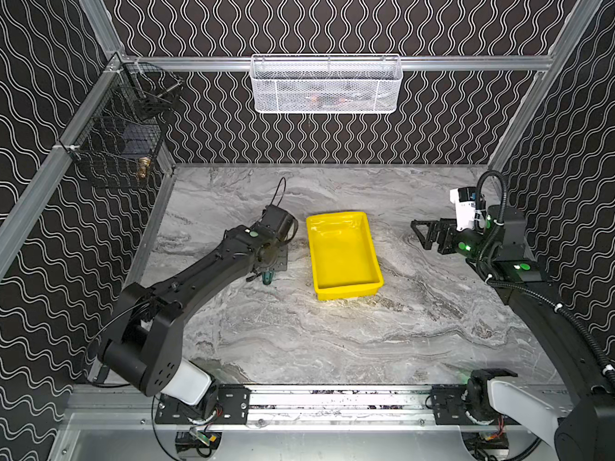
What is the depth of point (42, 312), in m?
0.70
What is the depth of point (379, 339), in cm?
85.7
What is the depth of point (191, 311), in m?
0.49
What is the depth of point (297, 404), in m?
0.77
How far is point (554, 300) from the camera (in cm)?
52.5
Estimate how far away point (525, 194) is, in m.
1.09
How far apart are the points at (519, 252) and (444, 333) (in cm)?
34.9
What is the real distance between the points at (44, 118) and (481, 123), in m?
1.19
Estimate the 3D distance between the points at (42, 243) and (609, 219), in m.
1.21
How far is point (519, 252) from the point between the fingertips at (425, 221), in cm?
22.8
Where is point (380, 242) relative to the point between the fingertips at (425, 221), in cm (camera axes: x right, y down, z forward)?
-6.5, 7.7, 21.7
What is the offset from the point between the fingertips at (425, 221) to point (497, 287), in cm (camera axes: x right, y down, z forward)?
5.0, 10.1, -22.6
